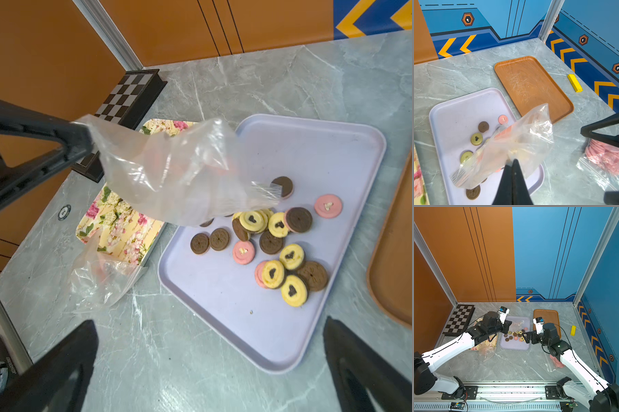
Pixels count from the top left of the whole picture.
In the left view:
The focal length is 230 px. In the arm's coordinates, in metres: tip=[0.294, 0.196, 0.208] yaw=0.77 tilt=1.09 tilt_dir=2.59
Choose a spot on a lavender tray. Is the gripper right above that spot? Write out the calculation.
Lavender tray: pixel (245, 331)
Spot straight below the gripper: (293, 350)
Gap right in the image ≈ -0.051 m
Gap up in the image ≈ 0.019 m
Image right, in the arm's axes = (cos(yaw), sin(yaw)) = (cos(0.77), sin(0.77)) = (0.718, 0.696)
Image up, in the arm's axes = (-sin(yaw), cos(yaw)) = (-0.696, 0.718)
Move = gap right * image right + gap up * image up = -0.051 * (0.718, 0.696) + 0.019 * (-0.696, 0.718) = (-0.050, -0.022) m
Target = tip + move = (0.294, 0.196) + (-0.050, -0.022) = (0.244, 0.174) m
Length of the move = sqrt((-0.050)^2 + (-0.022)^2) = 0.055 m
Lined up (within 0.02 m)? 0.055 >= 0.02, so no
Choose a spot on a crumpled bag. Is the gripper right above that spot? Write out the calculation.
Crumpled bag: pixel (102, 282)
Spot straight below the gripper: (293, 350)
Gap right in the image ≈ -0.245 m
Gap up in the image ≈ 0.080 m
Image right, in the arm's axes = (cos(yaw), sin(yaw)) = (cos(0.77), sin(0.77)) = (0.718, 0.696)
Image up, in the arm's axes = (-sin(yaw), cos(yaw)) = (-0.696, 0.718)
Move = gap right * image right + gap up * image up = -0.245 * (0.718, 0.696) + 0.080 * (-0.696, 0.718) = (-0.232, -0.113) m
Target = tip + move = (0.294, 0.196) + (-0.232, -0.113) = (0.062, 0.083) m
Length of the move = sqrt((-0.232)^2 + (-0.113)^2) = 0.258 m
Lined up (within 0.02 m)? 0.258 >= 0.02, so no
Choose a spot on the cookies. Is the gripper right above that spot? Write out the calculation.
Cookies: pixel (273, 245)
Spot straight below the gripper: (293, 350)
Gap right in the image ≈ -0.002 m
Gap up in the image ≈ 0.107 m
Image right, in the arm's axes = (cos(yaw), sin(yaw)) = (cos(0.77), sin(0.77)) = (0.718, 0.696)
Image up, in the arm's axes = (-sin(yaw), cos(yaw)) = (-0.696, 0.718)
Move = gap right * image right + gap up * image up = -0.002 * (0.718, 0.696) + 0.107 * (-0.696, 0.718) = (-0.076, 0.075) m
Target = tip + move = (0.294, 0.196) + (-0.076, 0.075) = (0.218, 0.271) m
Length of the move = sqrt((-0.076)^2 + 0.075^2) = 0.107 m
Lined up (within 0.02 m)? 0.107 >= 0.02, so no
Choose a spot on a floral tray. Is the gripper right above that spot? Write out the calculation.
Floral tray: pixel (120, 221)
Spot straight below the gripper: (293, 350)
Gap right in the image ≈ -0.290 m
Gap up in the image ≈ 0.206 m
Image right, in the arm's axes = (cos(yaw), sin(yaw)) = (cos(0.77), sin(0.77)) = (0.718, 0.696)
Image up, in the arm's axes = (-sin(yaw), cos(yaw)) = (-0.696, 0.718)
Move = gap right * image right + gap up * image up = -0.290 * (0.718, 0.696) + 0.206 * (-0.696, 0.718) = (-0.352, -0.054) m
Target = tip + move = (0.294, 0.196) + (-0.352, -0.054) = (-0.058, 0.142) m
Length of the move = sqrt((-0.352)^2 + (-0.054)^2) = 0.356 m
Lined up (within 0.02 m)? 0.356 >= 0.02, so no
